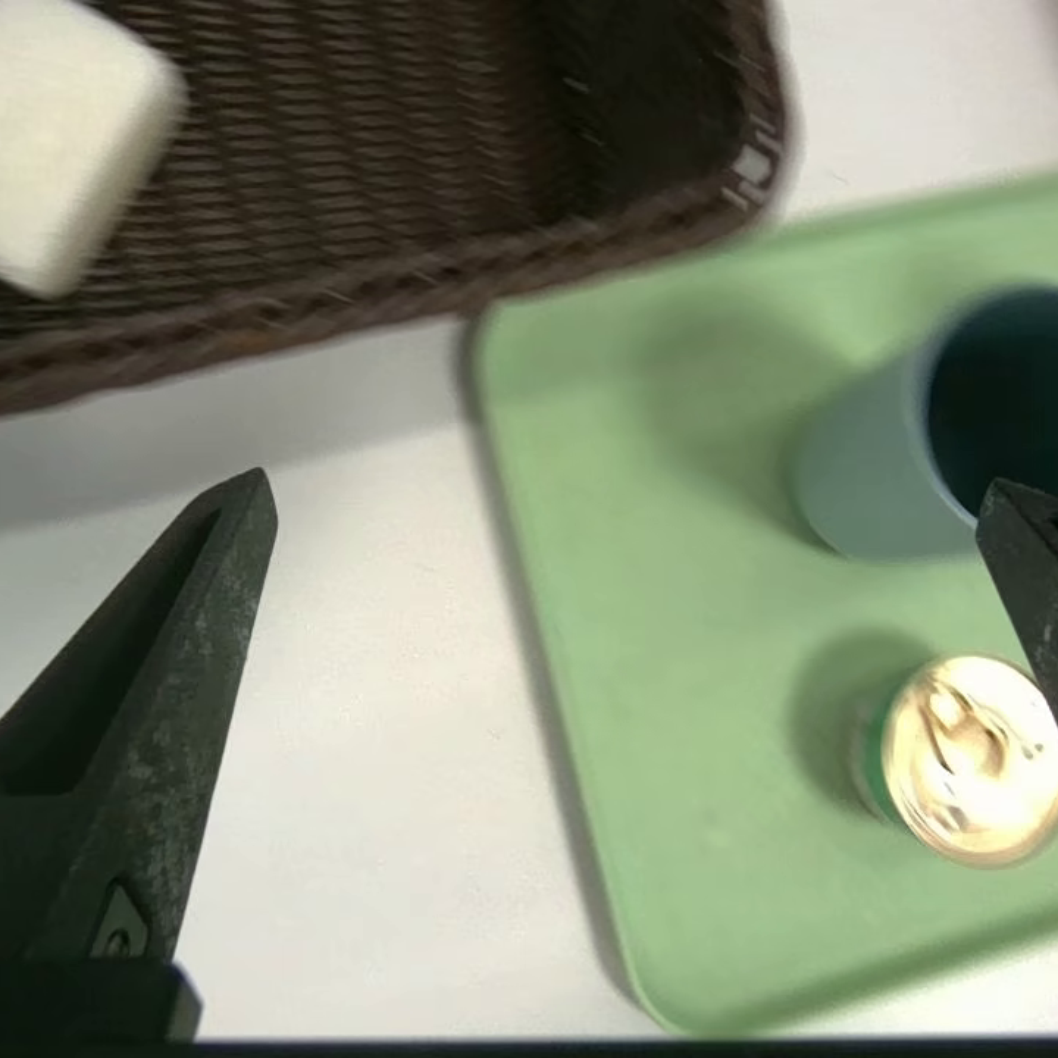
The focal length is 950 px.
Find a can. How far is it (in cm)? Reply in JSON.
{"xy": [958, 751], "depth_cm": 30.6}
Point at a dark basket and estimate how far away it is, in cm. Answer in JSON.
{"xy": [443, 152], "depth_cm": 33.8}
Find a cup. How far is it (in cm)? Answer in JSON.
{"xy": [1017, 401], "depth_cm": 28.5}
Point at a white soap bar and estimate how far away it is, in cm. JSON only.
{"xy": [12, 156], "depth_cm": 27.6}
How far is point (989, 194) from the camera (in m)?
0.370
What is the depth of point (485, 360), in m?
0.335
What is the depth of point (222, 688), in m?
0.104
